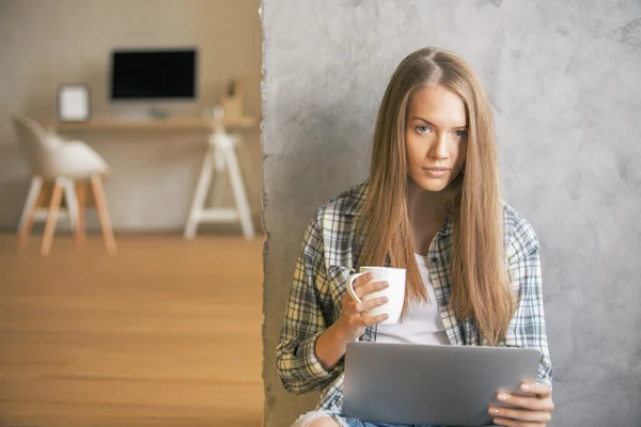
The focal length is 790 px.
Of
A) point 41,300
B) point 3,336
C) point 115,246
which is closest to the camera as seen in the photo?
point 3,336

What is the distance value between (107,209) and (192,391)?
4711mm

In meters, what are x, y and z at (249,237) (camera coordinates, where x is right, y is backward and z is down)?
(-0.55, -6.17, 0.19)

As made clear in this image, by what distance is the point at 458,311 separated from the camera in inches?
49.3

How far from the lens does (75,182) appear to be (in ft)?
18.1

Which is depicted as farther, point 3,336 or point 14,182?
point 14,182

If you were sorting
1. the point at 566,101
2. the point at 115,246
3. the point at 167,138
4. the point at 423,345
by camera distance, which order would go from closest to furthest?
the point at 423,345, the point at 566,101, the point at 115,246, the point at 167,138

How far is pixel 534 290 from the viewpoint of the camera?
4.24 ft

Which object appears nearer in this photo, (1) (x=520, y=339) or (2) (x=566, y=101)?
(1) (x=520, y=339)

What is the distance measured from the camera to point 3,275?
13.8 ft

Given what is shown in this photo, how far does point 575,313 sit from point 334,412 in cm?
59

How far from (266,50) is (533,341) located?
0.73 m

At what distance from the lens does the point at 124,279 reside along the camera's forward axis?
13.6 feet

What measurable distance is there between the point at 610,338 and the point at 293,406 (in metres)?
0.64

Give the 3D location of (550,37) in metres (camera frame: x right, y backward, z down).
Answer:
(0.43, -1.49, -0.33)

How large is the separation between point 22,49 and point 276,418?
5.90 m

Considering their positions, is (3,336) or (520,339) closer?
(520,339)

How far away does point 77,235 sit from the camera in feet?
18.8

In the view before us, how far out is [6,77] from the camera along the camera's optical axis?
264 inches

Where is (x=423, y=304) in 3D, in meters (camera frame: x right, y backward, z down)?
(0.17, -1.27, 0.15)

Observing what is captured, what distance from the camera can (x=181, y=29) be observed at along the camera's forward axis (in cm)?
654

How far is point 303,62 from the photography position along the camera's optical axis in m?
1.52

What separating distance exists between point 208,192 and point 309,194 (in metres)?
5.10
